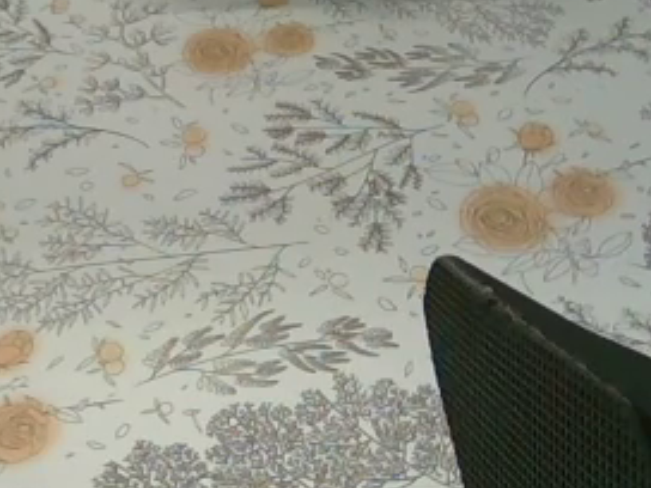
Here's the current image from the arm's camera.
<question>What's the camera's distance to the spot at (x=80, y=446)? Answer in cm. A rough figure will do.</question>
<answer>38 centimeters, roughly.</answer>
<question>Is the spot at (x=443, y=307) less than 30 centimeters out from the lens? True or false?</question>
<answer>True</answer>
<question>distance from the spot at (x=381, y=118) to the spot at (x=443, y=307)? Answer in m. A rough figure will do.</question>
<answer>They're about 0.35 meters apart.</answer>
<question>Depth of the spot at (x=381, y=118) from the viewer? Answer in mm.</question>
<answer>Its depth is about 493 millimeters.</answer>
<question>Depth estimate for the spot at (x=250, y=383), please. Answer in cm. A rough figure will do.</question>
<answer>Somewhere near 40 centimeters.</answer>
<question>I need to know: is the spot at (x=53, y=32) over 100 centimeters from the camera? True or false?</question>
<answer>False</answer>
